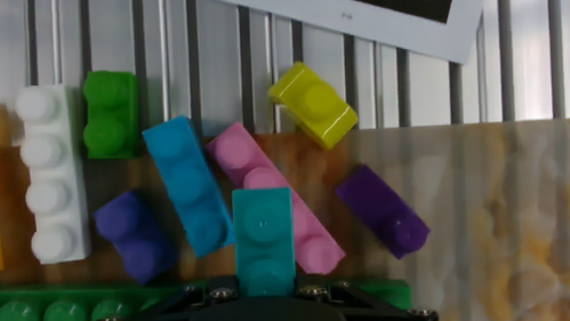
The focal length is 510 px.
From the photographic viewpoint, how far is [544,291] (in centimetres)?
40.9

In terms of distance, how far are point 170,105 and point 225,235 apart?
112 millimetres

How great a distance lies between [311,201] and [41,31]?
0.792ft

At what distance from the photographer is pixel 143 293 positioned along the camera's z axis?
1.202ft

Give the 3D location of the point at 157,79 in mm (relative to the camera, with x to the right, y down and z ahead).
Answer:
(-97, -62, 389)

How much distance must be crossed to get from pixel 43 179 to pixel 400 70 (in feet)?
0.898

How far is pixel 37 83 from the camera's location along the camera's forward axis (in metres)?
0.387

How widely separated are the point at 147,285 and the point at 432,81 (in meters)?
0.266

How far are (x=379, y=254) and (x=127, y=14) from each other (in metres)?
0.266

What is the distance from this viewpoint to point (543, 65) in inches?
15.99

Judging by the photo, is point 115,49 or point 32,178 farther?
point 115,49

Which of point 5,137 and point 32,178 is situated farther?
point 5,137

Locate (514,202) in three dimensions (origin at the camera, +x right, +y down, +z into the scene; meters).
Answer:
(0.177, 0.033, 0.406)

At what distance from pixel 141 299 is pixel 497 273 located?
269 mm

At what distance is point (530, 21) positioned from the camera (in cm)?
40.5

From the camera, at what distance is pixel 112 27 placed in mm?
387

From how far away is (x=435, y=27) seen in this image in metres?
0.399

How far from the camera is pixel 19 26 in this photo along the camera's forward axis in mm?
383

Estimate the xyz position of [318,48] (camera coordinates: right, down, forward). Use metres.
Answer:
(0.025, -0.086, 0.396)

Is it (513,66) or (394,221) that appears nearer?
(394,221)

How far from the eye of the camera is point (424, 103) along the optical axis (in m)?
0.401
